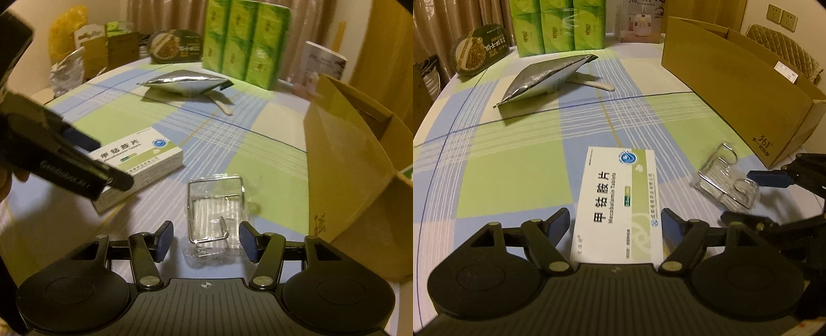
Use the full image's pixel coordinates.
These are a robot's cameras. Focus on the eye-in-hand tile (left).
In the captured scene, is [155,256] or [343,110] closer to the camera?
[155,256]

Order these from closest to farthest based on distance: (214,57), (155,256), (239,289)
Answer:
1. (239,289)
2. (155,256)
3. (214,57)

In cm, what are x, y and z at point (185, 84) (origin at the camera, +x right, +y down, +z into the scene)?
(-4.1, -19.0, 35.4)

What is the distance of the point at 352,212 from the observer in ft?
0.39

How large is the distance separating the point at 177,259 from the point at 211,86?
334 millimetres

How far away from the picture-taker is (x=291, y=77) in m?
1.21

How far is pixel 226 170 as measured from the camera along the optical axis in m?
0.25

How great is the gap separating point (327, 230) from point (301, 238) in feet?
0.14

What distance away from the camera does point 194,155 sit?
0.26 m

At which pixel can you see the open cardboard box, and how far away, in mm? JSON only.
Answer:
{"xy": [348, 168], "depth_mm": 143}

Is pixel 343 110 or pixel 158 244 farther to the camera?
pixel 343 110

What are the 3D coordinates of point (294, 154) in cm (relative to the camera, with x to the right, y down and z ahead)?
(14.9, -4.0, 29.8)

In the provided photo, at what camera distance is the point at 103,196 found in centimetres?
17.3

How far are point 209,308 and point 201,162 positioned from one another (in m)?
0.22

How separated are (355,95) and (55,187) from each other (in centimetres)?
54.6

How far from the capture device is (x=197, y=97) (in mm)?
401

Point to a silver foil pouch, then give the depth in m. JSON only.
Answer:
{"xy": [180, 82], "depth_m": 0.351}

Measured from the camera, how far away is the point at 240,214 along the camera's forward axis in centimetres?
15.0

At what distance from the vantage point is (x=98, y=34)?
1.05 meters
